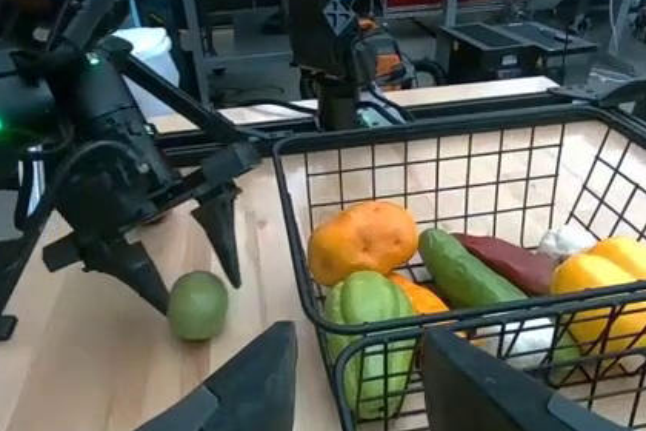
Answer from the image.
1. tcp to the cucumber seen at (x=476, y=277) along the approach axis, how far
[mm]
About 251 millimeters.
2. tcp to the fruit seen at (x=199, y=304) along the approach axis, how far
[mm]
About 247 millimeters.
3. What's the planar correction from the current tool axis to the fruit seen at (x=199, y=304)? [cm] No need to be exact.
Left: 10 centimeters and down: 11 centimeters.
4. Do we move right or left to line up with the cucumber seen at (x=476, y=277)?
Right.
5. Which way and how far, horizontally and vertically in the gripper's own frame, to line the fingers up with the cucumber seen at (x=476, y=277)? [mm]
Right: 108 millimeters and down: 91 millimeters.
